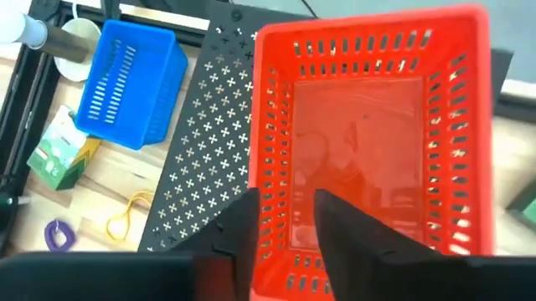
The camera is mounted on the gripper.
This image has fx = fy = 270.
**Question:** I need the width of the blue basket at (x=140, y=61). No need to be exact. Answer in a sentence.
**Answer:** The physical width of the blue basket at (x=140, y=61) comes out to 117mm.

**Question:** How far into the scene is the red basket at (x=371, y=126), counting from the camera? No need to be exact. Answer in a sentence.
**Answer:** The red basket at (x=371, y=126) lies at roughly 174mm from the camera.

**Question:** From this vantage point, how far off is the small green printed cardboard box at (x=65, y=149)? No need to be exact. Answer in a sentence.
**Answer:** The small green printed cardboard box at (x=65, y=149) sits 398mm from the camera.

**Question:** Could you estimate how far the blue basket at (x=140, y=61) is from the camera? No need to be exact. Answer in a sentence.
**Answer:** From the viewpoint of this photo, the blue basket at (x=140, y=61) is 402mm away.

